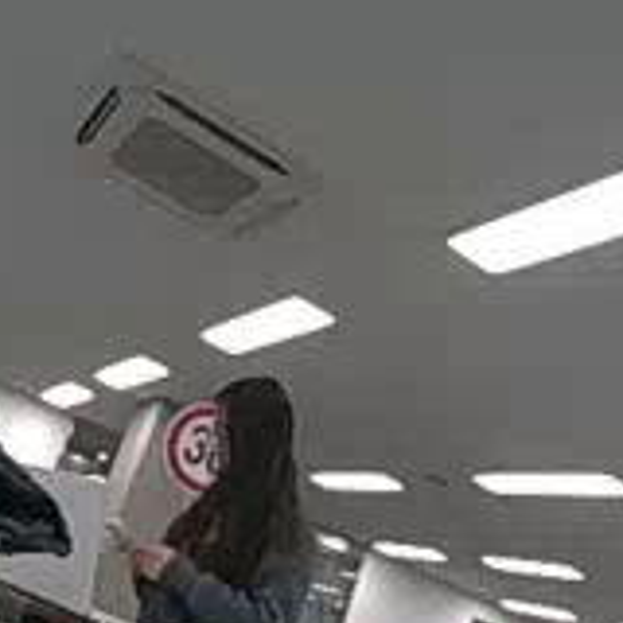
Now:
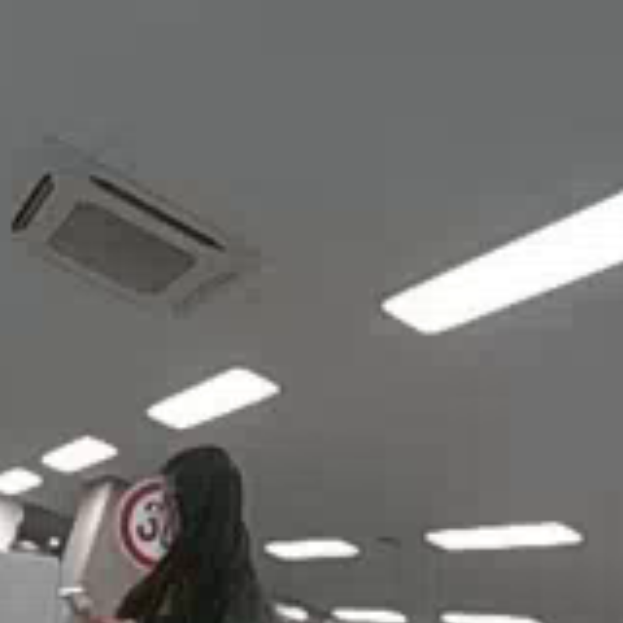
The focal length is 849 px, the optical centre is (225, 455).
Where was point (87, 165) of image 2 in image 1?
[155, 80]
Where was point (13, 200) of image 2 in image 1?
[79, 111]
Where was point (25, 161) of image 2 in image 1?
[92, 71]
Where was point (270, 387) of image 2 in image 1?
[326, 318]
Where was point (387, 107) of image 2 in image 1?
[469, 33]
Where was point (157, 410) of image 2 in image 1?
[212, 334]
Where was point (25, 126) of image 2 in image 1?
[94, 37]
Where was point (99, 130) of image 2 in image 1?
[169, 44]
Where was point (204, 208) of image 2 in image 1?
[271, 131]
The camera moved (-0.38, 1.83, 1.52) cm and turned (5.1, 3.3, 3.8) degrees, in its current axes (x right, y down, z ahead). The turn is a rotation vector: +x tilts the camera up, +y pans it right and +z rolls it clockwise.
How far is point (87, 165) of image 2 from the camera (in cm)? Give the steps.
In image 1: (155, 80)
Lens distortion: small
Corrected for the turn = (155, 80) rotated by (-5.1, -3.3, -3.8) degrees = (87, 172)
Parallax in y = 172 - 165 = 7 px, too small to triangulate
Estimated depth ≈ 299.6 cm
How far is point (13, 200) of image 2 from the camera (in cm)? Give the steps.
In image 1: (79, 111)
Lens distortion: small
Corrected for the turn = (79, 111) rotated by (-5.1, -3.3, -3.8) degrees = (14, 204)
Parallax in y = 204 - 200 = 4 px, too small to triangulate
Estimated depth ≈ 335.2 cm
